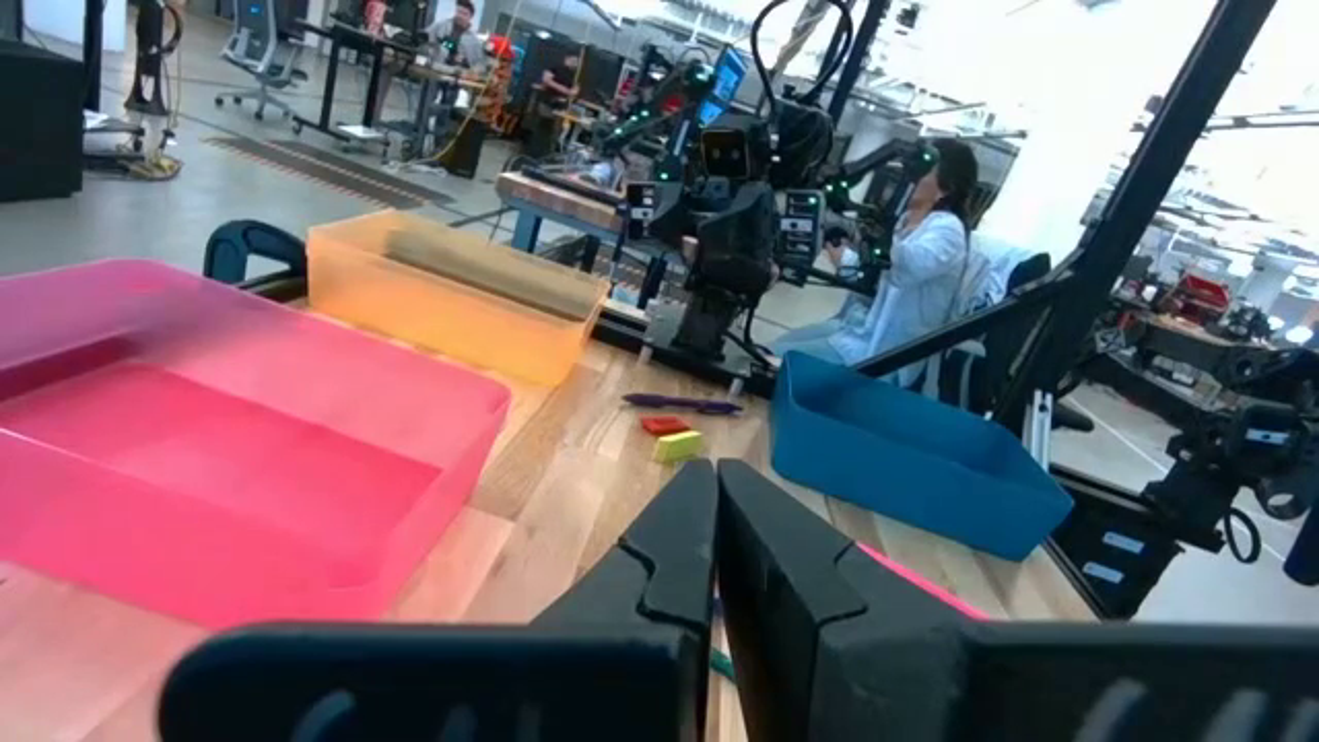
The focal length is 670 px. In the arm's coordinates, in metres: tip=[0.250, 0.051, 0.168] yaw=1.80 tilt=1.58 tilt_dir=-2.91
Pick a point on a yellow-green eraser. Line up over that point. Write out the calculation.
Yellow-green eraser: pixel (674, 446)
Where the gripper would land: below the image
Offset right in the image ≈ 0.052 m
Offset up in the image ≈ 0.399 m
Image right, in the arm's axes = (cos(yaw), sin(yaw)) = (cos(1.80), sin(1.80)) = (-0.227, 0.974)
Image up, in the arm's axes = (-sin(yaw), cos(yaw)) = (-0.974, -0.227)
Move = offset right × image right + offset up × image up = 0.052 × (-0.227, 0.974) + 0.399 × (-0.974, -0.227) = (-0.400, -0.040) m
Target = tip + move = (0.250, 0.051) + (-0.400, -0.040) = (-0.150, 0.011) m
Length of the move = √((-0.400)² + (-0.040)²) = 0.402 m
Lined up before the move (within 0.02 m)? 0.402 ≥ 0.02, so no
